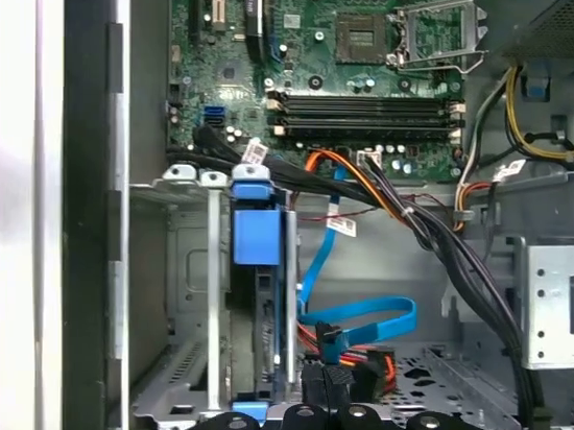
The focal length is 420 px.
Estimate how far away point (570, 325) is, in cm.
20.2
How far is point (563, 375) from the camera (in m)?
0.223
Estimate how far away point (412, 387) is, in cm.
28.7
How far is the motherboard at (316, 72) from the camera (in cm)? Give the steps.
Real span ≈ 24.3 cm
Edges: (170, 67), (462, 77)
Span in pixels = sqrt((462 - 170)^2 + (77 - 67)^2) = 292 px
Depth = focal length * real span / span in pixels = 420 * 24.3 / 292 = 35.0 cm
